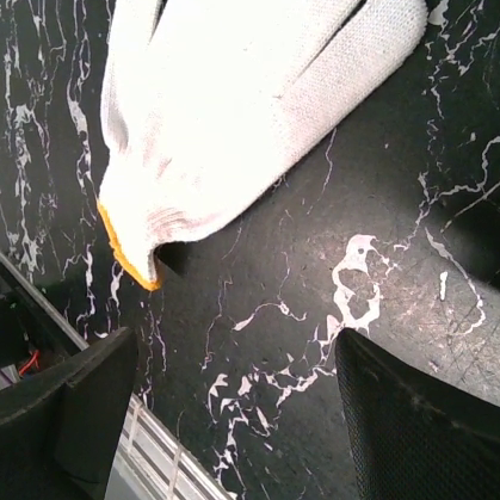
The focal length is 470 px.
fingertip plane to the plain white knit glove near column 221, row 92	11.6cm.
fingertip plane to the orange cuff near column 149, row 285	8.6cm.
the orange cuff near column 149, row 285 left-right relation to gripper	Left.
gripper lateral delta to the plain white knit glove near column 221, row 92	Left: 0.8cm.
